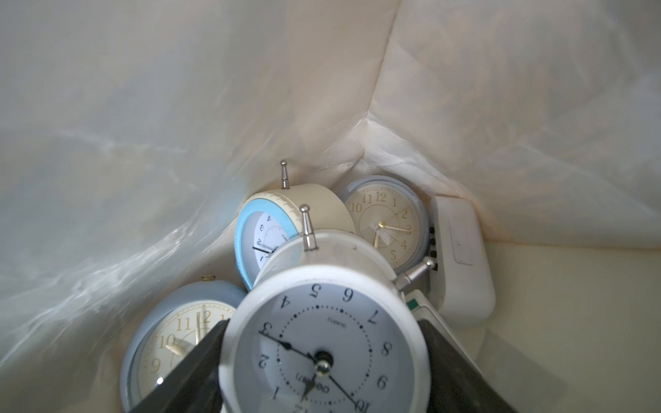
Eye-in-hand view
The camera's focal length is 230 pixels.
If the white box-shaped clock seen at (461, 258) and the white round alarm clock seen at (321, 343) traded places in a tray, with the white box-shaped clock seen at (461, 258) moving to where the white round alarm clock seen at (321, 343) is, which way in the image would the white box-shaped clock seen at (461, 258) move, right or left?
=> left
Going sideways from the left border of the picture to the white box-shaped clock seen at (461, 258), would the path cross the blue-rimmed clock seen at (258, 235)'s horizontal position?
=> yes
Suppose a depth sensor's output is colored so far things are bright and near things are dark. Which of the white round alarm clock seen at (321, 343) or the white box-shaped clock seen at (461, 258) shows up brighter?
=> the white box-shaped clock
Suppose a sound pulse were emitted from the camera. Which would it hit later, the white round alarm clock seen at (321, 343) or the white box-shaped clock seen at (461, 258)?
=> the white box-shaped clock
